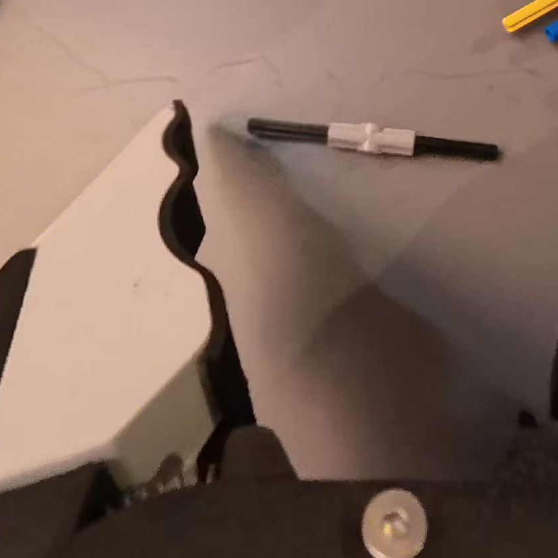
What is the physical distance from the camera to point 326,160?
0.502ft

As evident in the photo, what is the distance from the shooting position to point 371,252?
15.3 centimetres

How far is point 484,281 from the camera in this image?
147 mm

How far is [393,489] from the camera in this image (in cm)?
5.7

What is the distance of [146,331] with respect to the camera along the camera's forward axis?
81mm

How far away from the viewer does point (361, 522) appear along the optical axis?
0.056 meters

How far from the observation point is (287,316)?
0.530ft

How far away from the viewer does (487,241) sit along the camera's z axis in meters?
0.145
